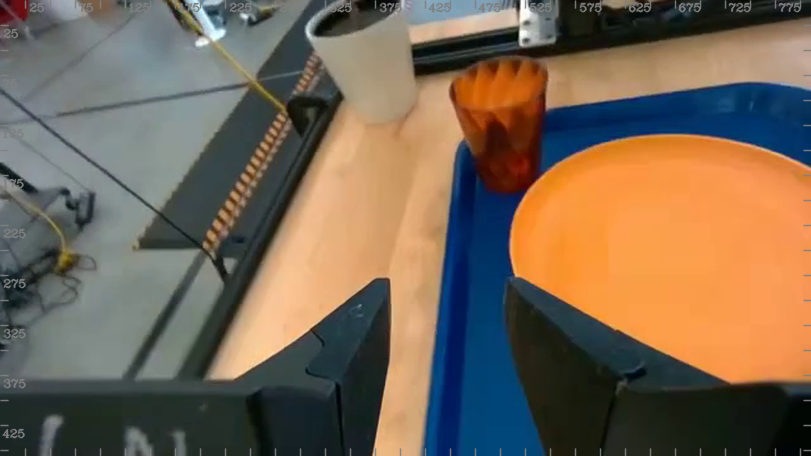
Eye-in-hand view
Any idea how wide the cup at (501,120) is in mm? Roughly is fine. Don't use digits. seventy-seven millimetres
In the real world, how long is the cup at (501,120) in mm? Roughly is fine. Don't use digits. one hundred thirty-two millimetres
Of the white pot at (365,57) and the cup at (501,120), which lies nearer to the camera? the cup
